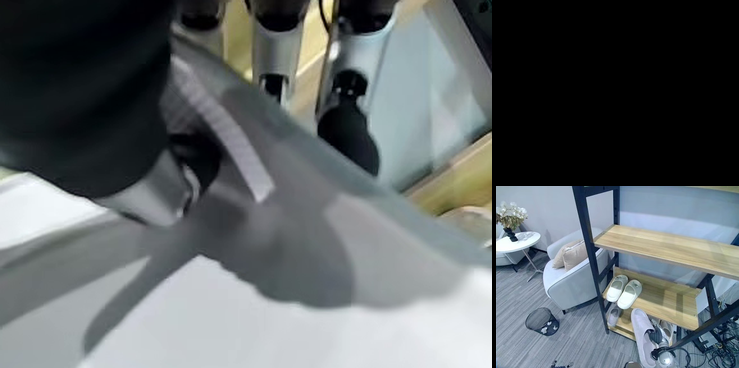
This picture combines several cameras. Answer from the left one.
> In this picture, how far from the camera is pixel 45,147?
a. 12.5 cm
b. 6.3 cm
b.
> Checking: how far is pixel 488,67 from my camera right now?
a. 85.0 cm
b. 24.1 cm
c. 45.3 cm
c.
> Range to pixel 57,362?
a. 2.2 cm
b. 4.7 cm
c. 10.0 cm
c.
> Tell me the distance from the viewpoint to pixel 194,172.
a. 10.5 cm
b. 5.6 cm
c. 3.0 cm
a.
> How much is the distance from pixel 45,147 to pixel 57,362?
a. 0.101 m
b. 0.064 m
b.
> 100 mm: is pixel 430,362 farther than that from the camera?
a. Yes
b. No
b.
